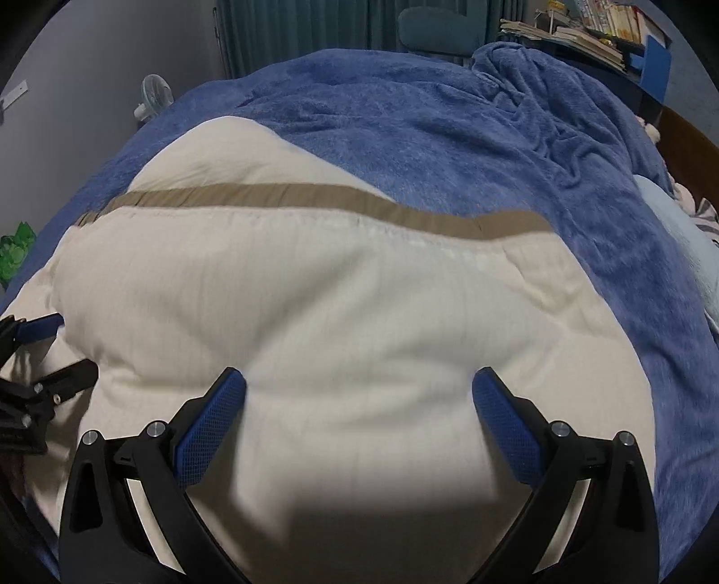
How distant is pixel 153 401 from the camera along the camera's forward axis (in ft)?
0.349

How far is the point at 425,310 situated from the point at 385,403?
1.91 inches

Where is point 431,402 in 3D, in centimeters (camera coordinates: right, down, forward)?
(3.1, 4.7, 11.3)

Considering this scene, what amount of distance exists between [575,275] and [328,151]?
0.355m

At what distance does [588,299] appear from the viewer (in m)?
0.151

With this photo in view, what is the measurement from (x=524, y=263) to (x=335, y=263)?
128 mm

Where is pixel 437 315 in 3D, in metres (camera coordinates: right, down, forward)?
(0.038, 0.010, 0.131)

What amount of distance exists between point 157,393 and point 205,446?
0.068m

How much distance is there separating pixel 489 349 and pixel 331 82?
27.09 inches

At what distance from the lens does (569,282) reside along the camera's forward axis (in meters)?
0.157

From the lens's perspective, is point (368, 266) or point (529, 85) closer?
point (368, 266)

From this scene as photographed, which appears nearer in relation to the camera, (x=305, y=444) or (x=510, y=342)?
(x=305, y=444)

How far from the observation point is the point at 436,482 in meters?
0.092

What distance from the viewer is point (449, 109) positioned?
43.5 centimetres

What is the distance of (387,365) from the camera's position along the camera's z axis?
119mm

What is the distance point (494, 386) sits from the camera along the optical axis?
0.094m

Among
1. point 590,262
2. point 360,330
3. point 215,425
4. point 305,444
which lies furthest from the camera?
point 590,262

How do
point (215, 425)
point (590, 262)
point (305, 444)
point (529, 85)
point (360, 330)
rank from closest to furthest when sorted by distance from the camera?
1. point (215, 425)
2. point (305, 444)
3. point (360, 330)
4. point (590, 262)
5. point (529, 85)

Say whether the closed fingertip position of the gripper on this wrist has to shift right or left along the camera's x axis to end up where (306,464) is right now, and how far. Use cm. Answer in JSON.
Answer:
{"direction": "left", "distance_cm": 2.3}

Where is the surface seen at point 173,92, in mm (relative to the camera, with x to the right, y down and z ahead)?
(-1427, -1554, 1313)

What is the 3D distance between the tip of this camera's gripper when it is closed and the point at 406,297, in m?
0.042

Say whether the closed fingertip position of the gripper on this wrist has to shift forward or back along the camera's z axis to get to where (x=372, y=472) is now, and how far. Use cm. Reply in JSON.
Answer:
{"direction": "back", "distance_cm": 3.4}

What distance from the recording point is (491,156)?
1.100 ft

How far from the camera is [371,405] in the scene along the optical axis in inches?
4.36

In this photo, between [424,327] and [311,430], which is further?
[424,327]

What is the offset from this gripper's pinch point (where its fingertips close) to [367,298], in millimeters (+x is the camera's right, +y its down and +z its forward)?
(2, -35, 3)

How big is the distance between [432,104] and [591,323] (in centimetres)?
50.0
